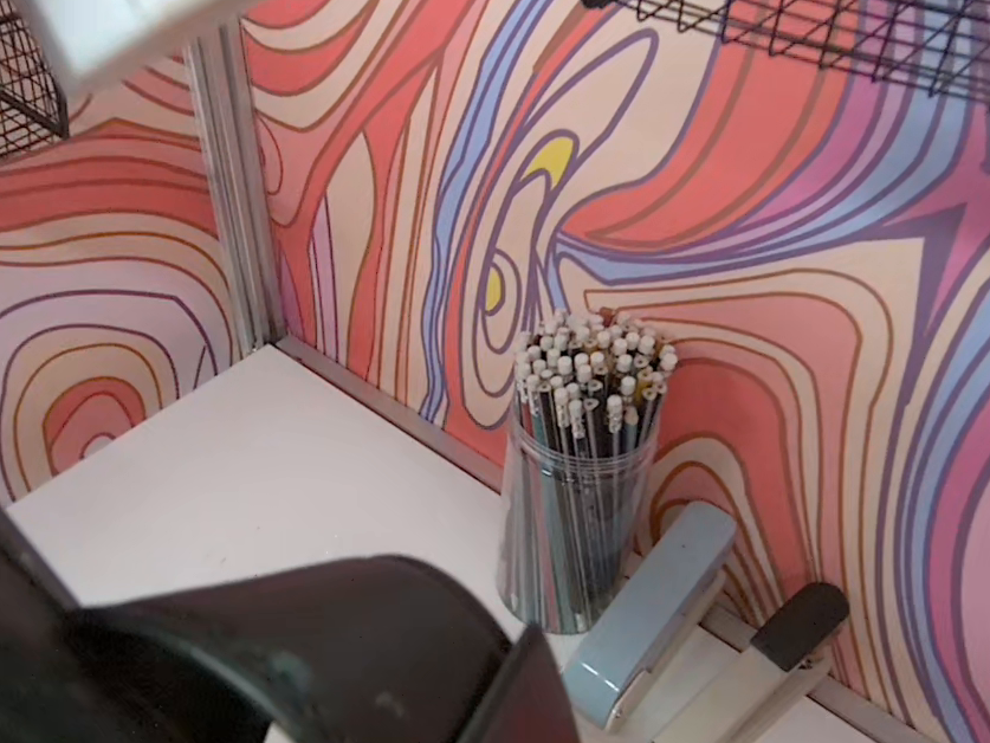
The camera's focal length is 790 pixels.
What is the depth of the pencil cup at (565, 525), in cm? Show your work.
Physical size ~ 7.7 cm
Edge pixels: (505, 517), (632, 535)
Apparent size = sqrt((632 - 505)**2 + (535 - 517)**2) = 128 px
Depth = focal length * physical size / apparent size = 790 * 7.7 / 128 = 47.5 cm
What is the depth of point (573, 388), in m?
0.412
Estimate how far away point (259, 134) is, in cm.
66.9
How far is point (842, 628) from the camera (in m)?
0.500
